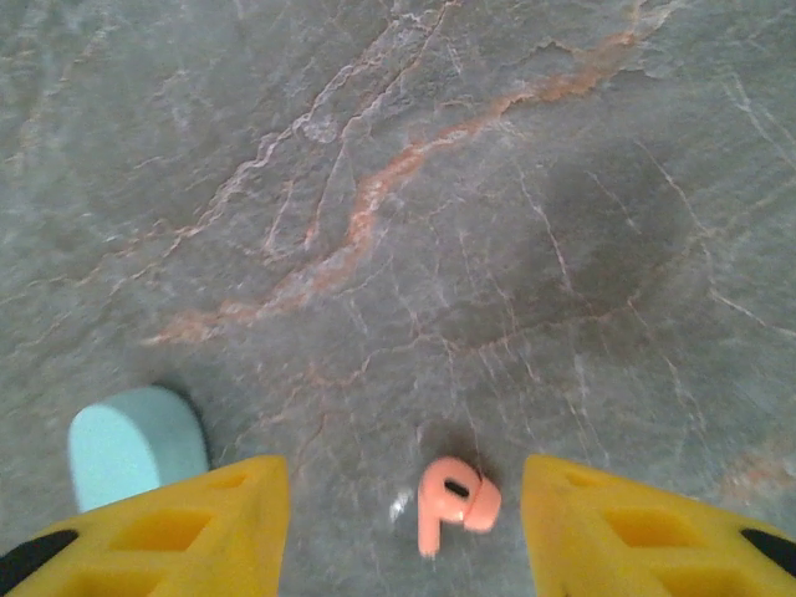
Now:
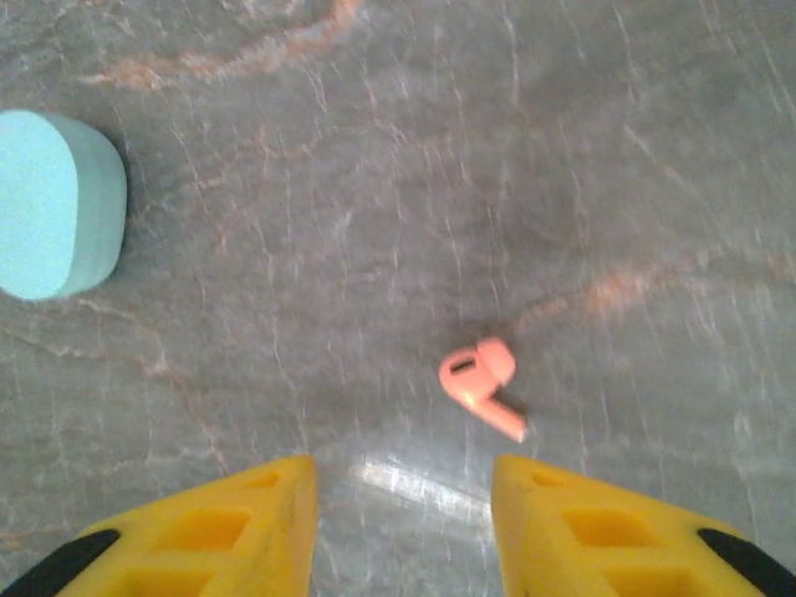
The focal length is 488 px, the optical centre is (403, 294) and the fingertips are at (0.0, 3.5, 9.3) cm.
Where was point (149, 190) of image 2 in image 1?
[223, 434]
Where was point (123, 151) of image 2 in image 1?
[192, 399]
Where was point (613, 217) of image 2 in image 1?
[730, 397]
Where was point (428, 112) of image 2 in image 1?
[475, 318]
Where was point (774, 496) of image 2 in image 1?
out of view
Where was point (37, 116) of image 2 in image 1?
[108, 408]
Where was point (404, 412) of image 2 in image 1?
out of view
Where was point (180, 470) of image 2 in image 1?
out of view
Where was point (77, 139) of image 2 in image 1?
[147, 418]
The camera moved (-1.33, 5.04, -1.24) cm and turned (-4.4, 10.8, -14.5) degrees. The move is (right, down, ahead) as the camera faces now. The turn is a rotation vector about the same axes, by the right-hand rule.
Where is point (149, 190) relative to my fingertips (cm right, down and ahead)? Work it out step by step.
Same point in image 1: (223, 434)
Lens distortion: small
Corrected for the turn = (223, 434) rotated by (4.4, -10.8, 14.5) degrees = (86, 341)
Parallax in y = 341 − 190 = 151 px
Pixels from centre = 341 − 294 = 47 px
Depth = (focal length × move down − pixels from centre × move ahead) ÷ parallax = (488 × 5.04 − 47 × (-1.24)) ÷ 151 = (2459.52 − (-58.28)) ÷ 151 = 2517.8 ÷ 151 = 16.7 cm
Right of the camera = (x − centre x) × depth ÷ focal length = (149 − 403) × 16.7 ÷ 488 = -8.7 cm
Down from the camera = (y − centre y) × depth ÷ focal length = (190 − 294) × 16.7 ÷ 488 = -3.6 cm
Offset = (right, down, depth) − fingertips = (-8.7, -3.6, 16.7) − (0.0, 3.5, 9.3) = (-8.7, -7.1, 7.4) cm
Between the fingers? no
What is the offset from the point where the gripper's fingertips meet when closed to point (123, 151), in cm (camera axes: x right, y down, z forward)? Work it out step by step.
Same point in image 1: (192, 399)
Lens distortion: small
Corrected for the turn = (192, 399) rotated by (4.4, -10.8, 14.5) degrees = (58, 296)
Parallax in y = 296 − 151 = 145 px
Pixels from centre = 296 − 294 = 2 px
Depth = (focal length × move down − pixels from centre × move ahead) ÷ parallax = (488 × 5.04 − 2 × (-1.24)) ÷ 145 = (2459.52 − (-2.48)) ÷ 145 = 2462 ÷ 145 = 17.0 cm
Right of the camera ≈ -9.9 cm
Down from the camera ≈ -5.1 cm
Offset = (right, down, depth) − fingertips = (-9.9, -5.1, 17.0) − (0.0, 3.5, 9.3) = (-9.9, -8.6, 7.7) cm
Between the fingers? no
